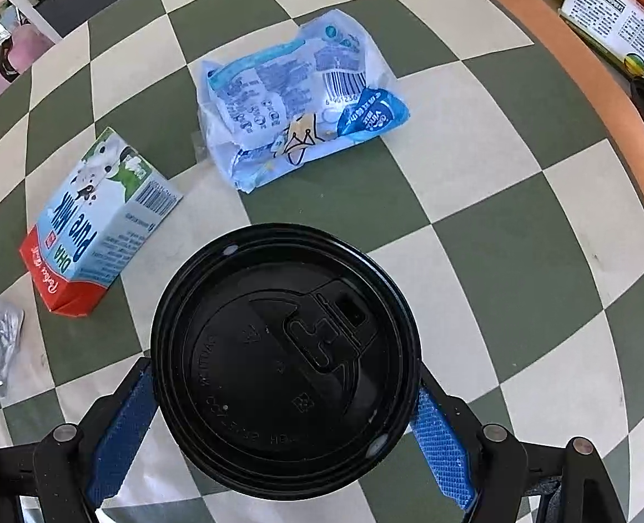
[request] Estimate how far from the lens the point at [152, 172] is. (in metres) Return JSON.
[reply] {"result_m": 0.139}
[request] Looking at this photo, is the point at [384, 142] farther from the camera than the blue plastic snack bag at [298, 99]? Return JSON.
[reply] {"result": true}
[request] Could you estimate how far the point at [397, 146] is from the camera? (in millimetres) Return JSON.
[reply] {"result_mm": 163}
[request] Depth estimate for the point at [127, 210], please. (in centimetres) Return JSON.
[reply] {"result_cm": 13.9}
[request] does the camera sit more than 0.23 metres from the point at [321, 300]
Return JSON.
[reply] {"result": false}
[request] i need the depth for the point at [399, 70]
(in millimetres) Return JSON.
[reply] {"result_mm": 175}
